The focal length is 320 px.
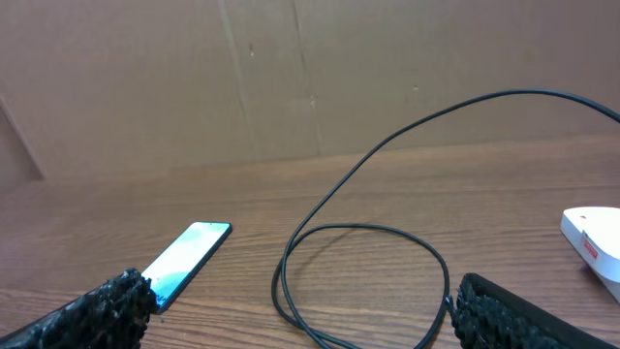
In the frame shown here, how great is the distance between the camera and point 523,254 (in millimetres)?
317

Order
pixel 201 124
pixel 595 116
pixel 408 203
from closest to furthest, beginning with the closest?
pixel 408 203 < pixel 595 116 < pixel 201 124

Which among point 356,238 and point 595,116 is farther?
point 595,116

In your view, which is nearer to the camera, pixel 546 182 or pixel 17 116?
pixel 546 182

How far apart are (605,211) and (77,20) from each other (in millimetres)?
935

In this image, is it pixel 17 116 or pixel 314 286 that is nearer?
pixel 314 286

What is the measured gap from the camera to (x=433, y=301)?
11.46 inches

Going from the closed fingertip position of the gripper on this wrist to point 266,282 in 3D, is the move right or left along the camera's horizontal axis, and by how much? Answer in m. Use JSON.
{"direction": "left", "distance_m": 0.046}

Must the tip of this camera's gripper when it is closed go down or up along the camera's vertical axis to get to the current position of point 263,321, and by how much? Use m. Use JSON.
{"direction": "down", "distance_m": 0.112}

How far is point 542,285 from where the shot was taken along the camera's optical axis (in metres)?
0.282

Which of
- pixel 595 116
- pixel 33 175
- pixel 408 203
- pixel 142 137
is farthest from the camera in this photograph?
pixel 33 175

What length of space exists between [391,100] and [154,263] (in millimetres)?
464

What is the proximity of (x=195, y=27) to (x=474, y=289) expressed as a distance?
26.09 inches

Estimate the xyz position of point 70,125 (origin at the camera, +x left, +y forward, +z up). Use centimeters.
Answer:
(60.3, 79.2, 12.1)

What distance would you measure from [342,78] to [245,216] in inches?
11.91

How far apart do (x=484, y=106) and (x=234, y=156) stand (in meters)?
0.505

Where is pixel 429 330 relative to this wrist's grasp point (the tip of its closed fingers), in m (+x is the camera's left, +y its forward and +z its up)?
(-0.104, 0.169, -0.098)

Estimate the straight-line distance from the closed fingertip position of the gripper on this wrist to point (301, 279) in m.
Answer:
0.269

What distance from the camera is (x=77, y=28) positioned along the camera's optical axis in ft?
2.199

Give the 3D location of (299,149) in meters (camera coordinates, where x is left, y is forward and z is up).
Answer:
(0.016, 0.662, 0.049)

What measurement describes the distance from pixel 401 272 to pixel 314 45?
41.8 centimetres

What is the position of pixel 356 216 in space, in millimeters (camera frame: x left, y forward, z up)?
(-68, 436, -61)

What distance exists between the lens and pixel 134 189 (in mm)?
696

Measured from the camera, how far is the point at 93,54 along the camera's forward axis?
27.07 inches

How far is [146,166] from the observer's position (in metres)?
0.787

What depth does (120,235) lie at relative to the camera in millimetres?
522

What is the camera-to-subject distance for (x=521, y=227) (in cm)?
35.3
